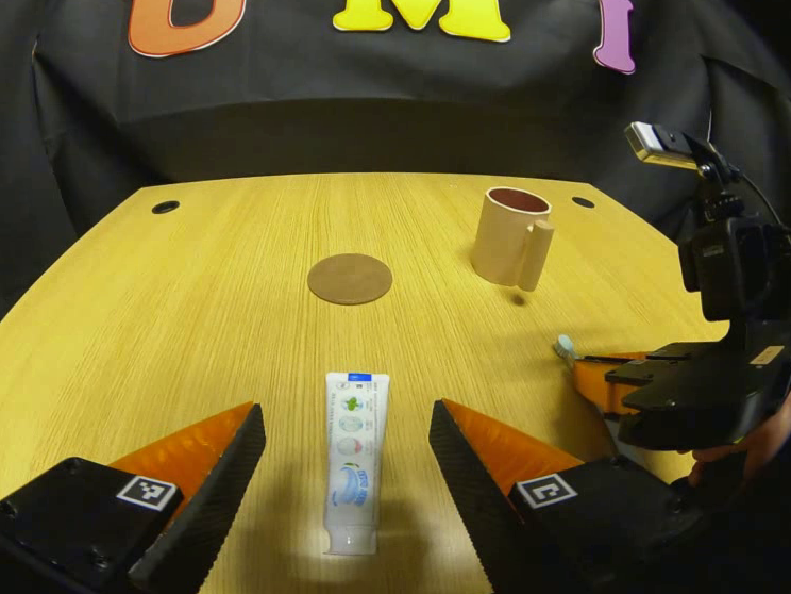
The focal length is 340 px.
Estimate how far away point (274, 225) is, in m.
0.44
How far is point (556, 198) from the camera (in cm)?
53.2
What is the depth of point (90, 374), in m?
0.22
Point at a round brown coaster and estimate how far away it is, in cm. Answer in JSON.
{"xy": [348, 278], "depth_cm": 33.8}
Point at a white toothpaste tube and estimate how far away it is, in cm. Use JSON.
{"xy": [357, 390], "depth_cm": 21.2}
